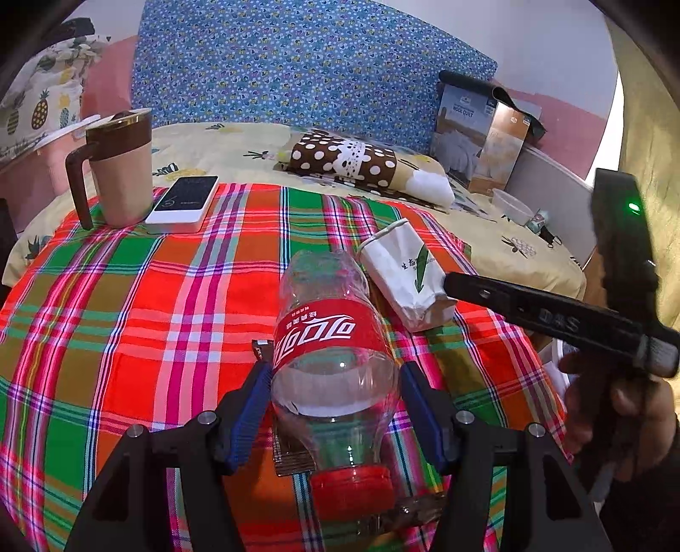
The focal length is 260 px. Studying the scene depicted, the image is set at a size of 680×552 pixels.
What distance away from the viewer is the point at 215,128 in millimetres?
867

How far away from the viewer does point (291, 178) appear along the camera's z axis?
612 mm

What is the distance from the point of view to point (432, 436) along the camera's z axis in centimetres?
7.0

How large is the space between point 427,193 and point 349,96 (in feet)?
2.627

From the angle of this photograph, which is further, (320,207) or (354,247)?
(320,207)

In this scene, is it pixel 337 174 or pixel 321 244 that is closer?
pixel 321 244

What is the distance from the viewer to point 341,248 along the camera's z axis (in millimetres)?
270

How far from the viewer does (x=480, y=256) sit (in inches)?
22.06

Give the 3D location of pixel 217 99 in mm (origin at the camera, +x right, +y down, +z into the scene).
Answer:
(-561, -928, 866)

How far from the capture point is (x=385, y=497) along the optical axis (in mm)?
69

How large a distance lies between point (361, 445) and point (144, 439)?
74 mm

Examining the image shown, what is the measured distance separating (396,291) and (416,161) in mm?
685

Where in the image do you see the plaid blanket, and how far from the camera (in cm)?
(128, 323), 14.8 cm

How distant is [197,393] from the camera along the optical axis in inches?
5.29

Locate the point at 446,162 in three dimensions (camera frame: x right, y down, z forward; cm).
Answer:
(56.3, -70.5, 114.5)

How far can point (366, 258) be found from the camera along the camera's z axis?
218 mm

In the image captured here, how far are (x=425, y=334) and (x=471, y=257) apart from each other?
39.4 cm

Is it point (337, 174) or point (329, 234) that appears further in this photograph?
point (337, 174)

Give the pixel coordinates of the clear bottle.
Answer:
(330, 340)
